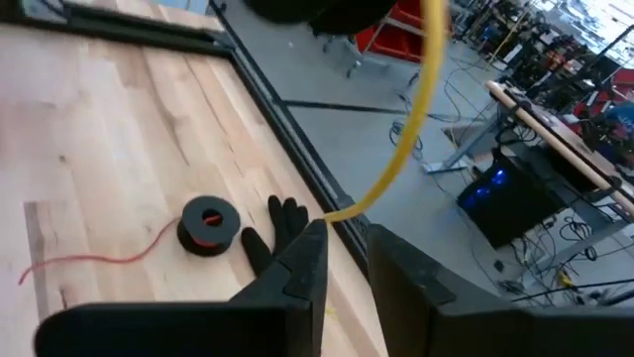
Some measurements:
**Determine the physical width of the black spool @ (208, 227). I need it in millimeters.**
62 mm

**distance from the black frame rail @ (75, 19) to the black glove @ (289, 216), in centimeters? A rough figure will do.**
47 cm

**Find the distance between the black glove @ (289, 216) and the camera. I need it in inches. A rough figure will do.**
Somewhere near 18 in.

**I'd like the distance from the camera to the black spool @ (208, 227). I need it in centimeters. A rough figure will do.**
Close to 37 cm.

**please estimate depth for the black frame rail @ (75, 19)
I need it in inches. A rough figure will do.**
It's 20 in away.

